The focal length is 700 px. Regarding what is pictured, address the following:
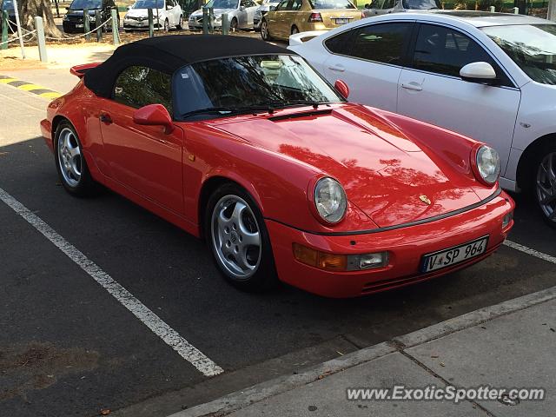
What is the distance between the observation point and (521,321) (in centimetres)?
397

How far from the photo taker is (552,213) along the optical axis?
5535 millimetres

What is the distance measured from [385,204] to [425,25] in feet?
10.4

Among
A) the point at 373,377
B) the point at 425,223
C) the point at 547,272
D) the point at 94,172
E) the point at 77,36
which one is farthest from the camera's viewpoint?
the point at 77,36

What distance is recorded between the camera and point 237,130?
4551mm

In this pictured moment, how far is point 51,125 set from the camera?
6.41 meters

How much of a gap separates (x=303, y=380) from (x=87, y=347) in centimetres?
124

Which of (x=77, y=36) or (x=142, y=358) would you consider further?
(x=77, y=36)

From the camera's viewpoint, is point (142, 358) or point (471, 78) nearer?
point (142, 358)

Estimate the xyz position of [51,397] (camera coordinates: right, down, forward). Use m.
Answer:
(-1.08, 0.90, 3.33)

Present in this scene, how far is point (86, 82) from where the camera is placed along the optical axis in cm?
600

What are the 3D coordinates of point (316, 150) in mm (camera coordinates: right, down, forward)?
(245, -366, 4414)

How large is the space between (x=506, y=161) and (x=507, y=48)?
1.00 m

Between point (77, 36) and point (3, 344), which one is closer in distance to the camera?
point (3, 344)

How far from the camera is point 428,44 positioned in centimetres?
654

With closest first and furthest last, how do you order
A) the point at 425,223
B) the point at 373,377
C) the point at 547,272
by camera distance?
the point at 373,377 < the point at 425,223 < the point at 547,272

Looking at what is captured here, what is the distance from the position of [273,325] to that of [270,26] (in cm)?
1821

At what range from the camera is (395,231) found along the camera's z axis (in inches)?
153

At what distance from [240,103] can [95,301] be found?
167cm

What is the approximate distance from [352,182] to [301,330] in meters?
0.92

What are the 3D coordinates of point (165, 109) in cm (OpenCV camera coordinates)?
(-76, -67, 470)

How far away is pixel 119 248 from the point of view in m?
5.22

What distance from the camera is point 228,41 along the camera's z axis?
5469mm
